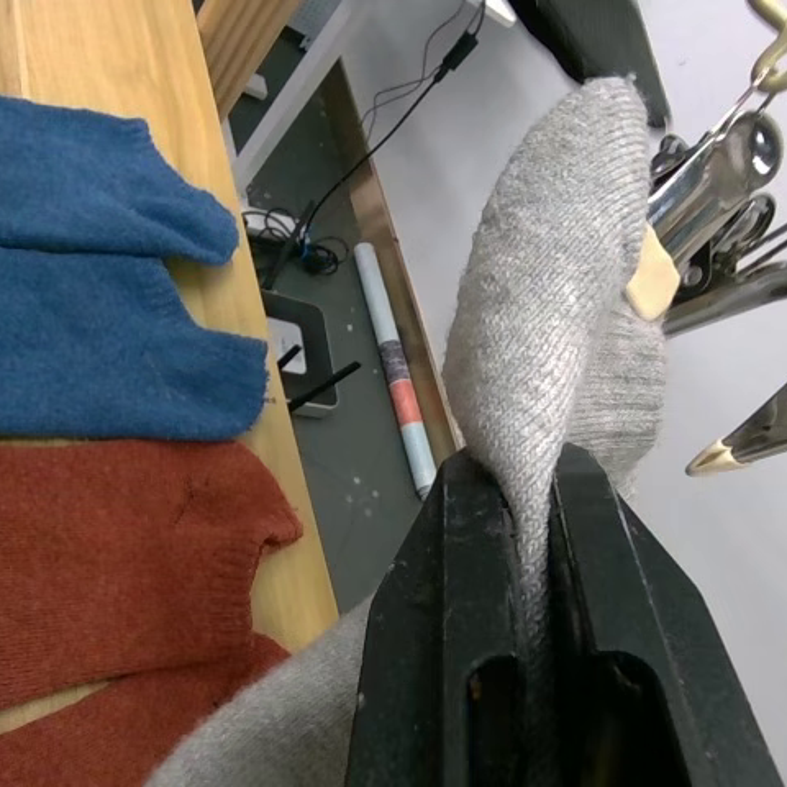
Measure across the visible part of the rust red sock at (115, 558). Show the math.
Real size: about 8.7 cm
Opposite edges: (115, 441), (115, 676)
Apparent size = 676 - 441 = 235 px
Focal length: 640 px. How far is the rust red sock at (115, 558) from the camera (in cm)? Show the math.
Distance = focal length * real size / apparent size = 640 * 8.7 / 235 = 23.7 cm
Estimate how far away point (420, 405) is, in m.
1.285
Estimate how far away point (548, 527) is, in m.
0.074
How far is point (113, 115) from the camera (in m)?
0.323
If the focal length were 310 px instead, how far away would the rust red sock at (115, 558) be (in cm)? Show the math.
Distance = focal length * real size / apparent size = 310 * 8.7 / 235 = 11.5 cm
